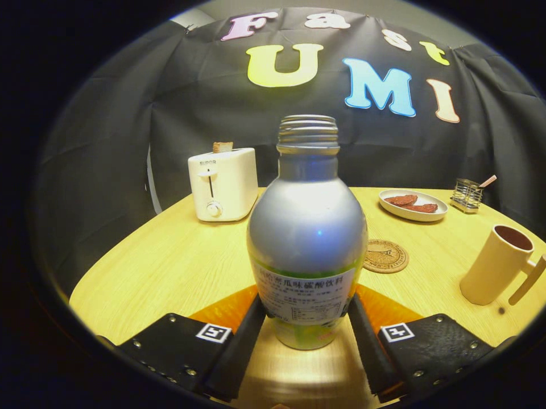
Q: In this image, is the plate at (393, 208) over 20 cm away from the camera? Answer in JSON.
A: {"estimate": true}
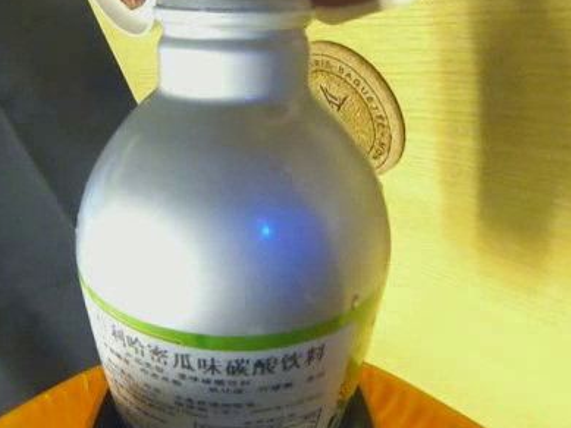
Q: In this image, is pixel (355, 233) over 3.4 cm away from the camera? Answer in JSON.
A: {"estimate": true}
